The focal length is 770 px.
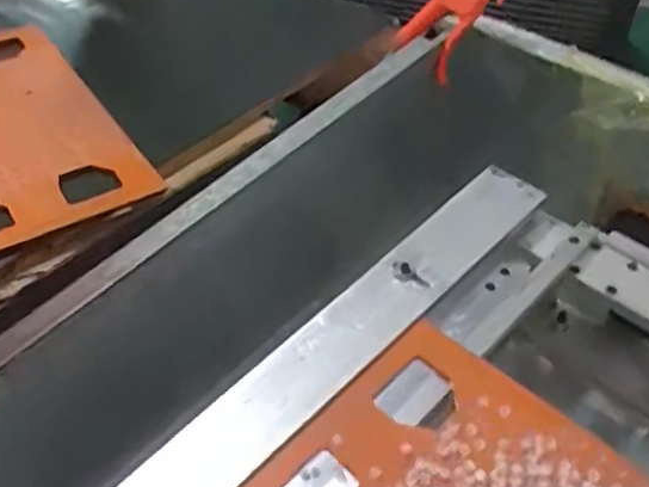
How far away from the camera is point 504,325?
0.696 meters

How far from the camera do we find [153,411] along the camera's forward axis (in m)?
0.831

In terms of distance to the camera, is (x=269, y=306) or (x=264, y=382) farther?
(x=269, y=306)

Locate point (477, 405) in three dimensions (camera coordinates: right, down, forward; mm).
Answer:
(123, 130, 628)

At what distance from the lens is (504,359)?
880 mm

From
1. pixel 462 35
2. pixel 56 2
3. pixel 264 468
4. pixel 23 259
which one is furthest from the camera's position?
pixel 56 2

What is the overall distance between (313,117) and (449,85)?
0.571 feet

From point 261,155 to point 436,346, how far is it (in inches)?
9.26

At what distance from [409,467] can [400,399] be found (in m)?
0.061

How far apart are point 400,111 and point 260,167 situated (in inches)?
7.06

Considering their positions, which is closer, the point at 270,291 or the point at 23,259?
the point at 23,259

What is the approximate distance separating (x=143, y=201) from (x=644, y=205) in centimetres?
54.2

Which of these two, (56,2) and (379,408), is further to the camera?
(56,2)

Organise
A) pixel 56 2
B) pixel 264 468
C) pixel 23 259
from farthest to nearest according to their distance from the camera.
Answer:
pixel 56 2 → pixel 23 259 → pixel 264 468

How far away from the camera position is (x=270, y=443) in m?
0.613

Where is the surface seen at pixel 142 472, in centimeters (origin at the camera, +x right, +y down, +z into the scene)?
(-14.4, 18.1, 60.1)

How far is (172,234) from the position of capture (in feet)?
2.126

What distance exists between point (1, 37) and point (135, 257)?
0.477 metres

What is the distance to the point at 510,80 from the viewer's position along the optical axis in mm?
838

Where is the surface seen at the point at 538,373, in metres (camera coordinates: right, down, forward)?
(0.237, 0.144, 0.867)

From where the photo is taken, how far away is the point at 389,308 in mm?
694

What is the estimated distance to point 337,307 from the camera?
0.692m

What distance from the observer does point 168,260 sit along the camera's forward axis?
2.208ft
